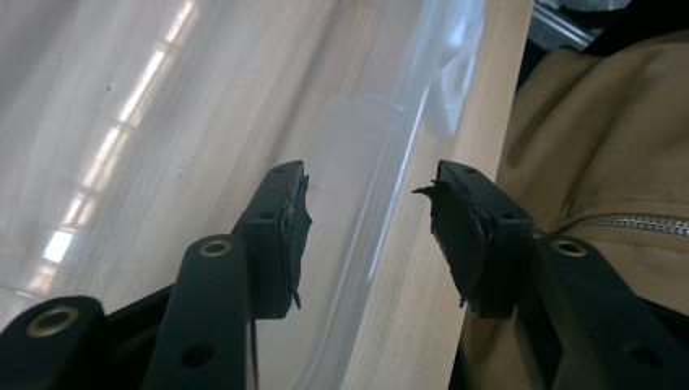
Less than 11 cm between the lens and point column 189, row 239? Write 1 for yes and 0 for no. 0
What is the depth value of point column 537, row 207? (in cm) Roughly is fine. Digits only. 25
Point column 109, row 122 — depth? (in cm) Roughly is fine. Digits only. 17
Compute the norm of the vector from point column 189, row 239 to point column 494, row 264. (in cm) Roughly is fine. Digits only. 14
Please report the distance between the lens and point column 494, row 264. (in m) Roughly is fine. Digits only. 0.08
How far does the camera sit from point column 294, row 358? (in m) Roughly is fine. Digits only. 0.17
